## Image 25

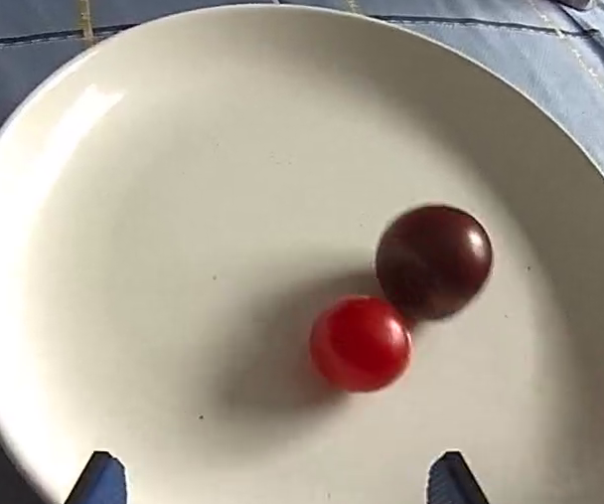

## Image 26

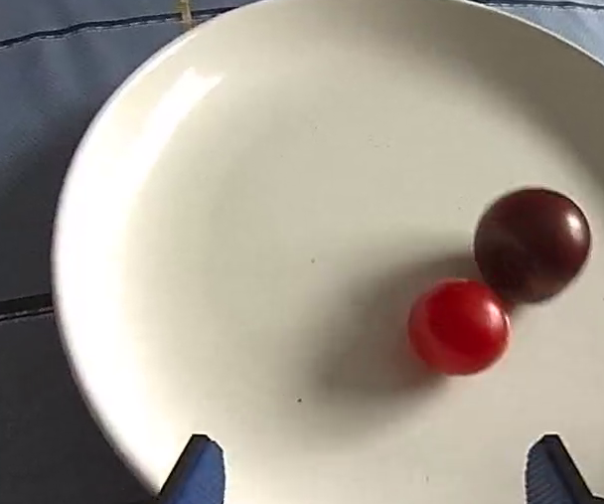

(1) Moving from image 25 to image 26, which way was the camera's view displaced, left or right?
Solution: left
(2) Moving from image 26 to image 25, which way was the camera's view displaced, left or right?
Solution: right
